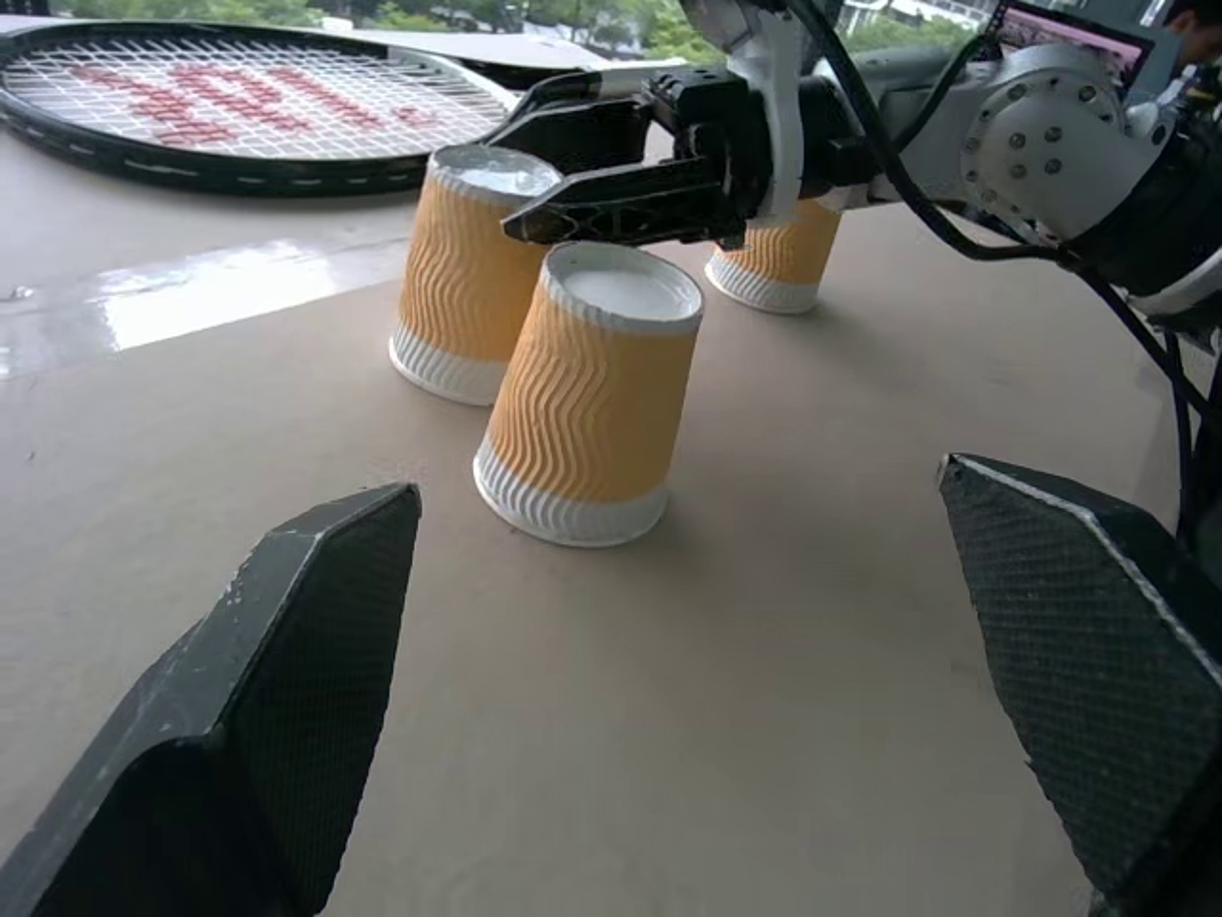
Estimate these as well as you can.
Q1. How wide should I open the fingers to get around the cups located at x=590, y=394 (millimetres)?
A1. My estimate is 59 mm.

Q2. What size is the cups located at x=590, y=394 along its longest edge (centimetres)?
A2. My estimate is 10.0 cm.

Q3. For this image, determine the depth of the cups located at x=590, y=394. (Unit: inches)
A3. Looks like 9.2 in.

